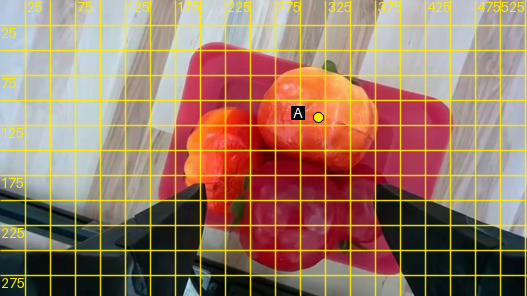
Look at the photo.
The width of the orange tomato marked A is seven centimetres.
